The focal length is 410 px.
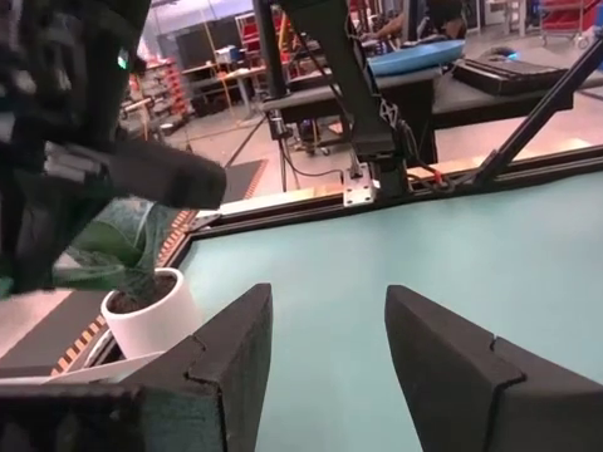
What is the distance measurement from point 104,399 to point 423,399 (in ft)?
0.222

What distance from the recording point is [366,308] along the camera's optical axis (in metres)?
0.558

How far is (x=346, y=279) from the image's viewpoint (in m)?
0.641

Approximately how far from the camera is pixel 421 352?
8.3 centimetres

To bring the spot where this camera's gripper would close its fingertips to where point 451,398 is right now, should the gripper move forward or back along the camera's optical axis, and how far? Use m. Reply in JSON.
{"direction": "back", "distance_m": 0.038}

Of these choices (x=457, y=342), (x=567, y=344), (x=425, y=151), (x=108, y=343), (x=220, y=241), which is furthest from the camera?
(x=425, y=151)

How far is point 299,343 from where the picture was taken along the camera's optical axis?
0.522 m

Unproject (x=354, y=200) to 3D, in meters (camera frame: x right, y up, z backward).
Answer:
(0.115, 0.056, -0.886)

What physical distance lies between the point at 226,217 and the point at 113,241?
1.744 ft

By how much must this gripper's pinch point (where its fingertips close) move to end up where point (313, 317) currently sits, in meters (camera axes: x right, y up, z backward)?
(0.008, -0.107, -0.458)

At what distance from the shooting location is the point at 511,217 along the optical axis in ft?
2.281

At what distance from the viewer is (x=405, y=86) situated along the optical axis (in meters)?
1.347

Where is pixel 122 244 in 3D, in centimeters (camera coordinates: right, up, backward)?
(-22.1, -2.2, -49.5)

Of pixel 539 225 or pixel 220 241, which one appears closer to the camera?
pixel 539 225

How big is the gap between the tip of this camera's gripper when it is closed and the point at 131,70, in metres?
0.158

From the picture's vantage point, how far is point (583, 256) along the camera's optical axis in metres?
0.550

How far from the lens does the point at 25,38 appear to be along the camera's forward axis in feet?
0.524

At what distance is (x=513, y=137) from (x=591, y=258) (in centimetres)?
32.5

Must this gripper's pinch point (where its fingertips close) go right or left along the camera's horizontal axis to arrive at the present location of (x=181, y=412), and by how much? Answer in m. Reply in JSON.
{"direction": "left", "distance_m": 0.021}

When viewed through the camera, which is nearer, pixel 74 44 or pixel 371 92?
pixel 74 44

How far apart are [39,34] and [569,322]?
52.6cm

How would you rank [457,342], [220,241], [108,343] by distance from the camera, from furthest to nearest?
[220,241]
[108,343]
[457,342]

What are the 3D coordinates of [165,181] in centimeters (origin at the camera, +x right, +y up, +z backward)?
(-6.8, 2.2, -20.1)

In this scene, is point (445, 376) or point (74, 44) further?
point (74, 44)

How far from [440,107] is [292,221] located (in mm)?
780

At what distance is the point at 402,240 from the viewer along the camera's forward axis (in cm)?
71.2

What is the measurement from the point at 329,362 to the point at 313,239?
0.353 m
